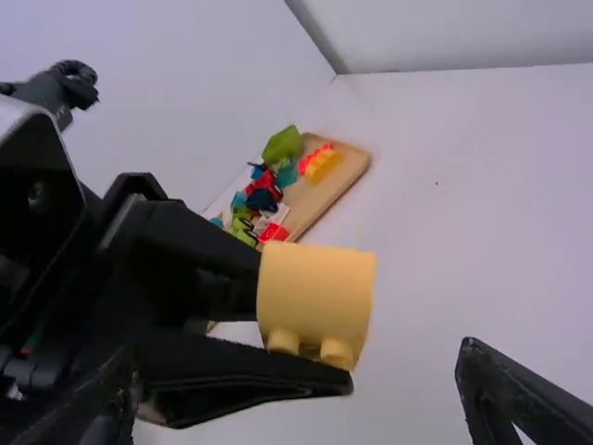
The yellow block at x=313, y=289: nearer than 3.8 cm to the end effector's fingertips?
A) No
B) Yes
B)
